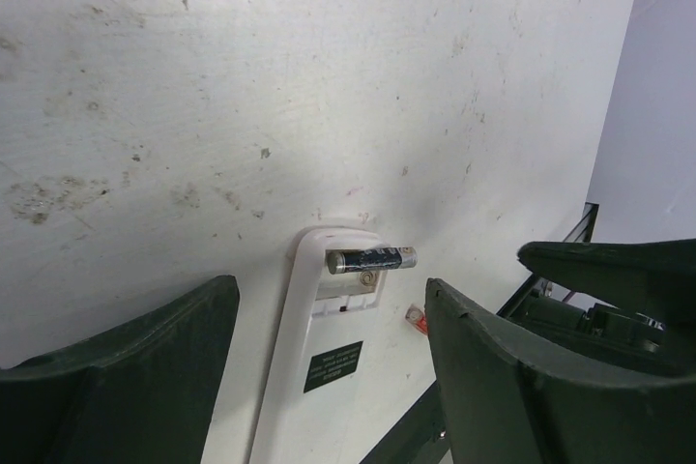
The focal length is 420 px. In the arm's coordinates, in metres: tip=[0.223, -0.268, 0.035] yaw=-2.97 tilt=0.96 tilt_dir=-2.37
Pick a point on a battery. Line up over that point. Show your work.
Battery: at (380, 258)
Going straight down, the gripper lands at: (273, 260)
Error right in the picture: about 0.044 m
Error up in the picture: about -0.008 m
Picture right, in the arm's axes = (cos(yaw), sin(yaw)) = (cos(-2.97), sin(-2.97)) = (-0.985, -0.171)
Picture up, in the arm's axes = (-sin(yaw), cos(yaw)) = (0.171, -0.985)
Move = error right * picture right + error up * picture up = 0.044 * (-0.985, -0.171) + (-0.008) * (0.171, -0.985) = (-0.045, 0.000) m
Target = tip + move = (0.223, -0.268) + (-0.045, 0.000) = (0.178, -0.268) m
Distance to move = sqrt((-0.045)^2 + 0.000^2) = 0.045 m
Lined up already (within 0.02 m)? 0.045 >= 0.02, so no
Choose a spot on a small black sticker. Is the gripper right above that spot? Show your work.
Small black sticker: at (332, 366)
Going straight down, the gripper lands at: (273, 260)
Error right in the picture: about 0.015 m
Error up in the picture: about -0.052 m
Picture right, in the arm's axes = (cos(yaw), sin(yaw)) = (cos(-2.97), sin(-2.97)) = (-0.985, -0.171)
Picture up, in the arm's axes = (-sin(yaw), cos(yaw)) = (0.171, -0.985)
Move = error right * picture right + error up * picture up = 0.015 * (-0.985, -0.171) + (-0.052) * (0.171, -0.985) = (-0.024, 0.049) m
Target = tip + move = (0.223, -0.268) + (-0.024, 0.049) = (0.199, -0.219) m
Distance to move = sqrt((-0.024)^2 + 0.049^2) = 0.055 m
Lined up (within 0.02 m)? 0.055 >= 0.02, so no
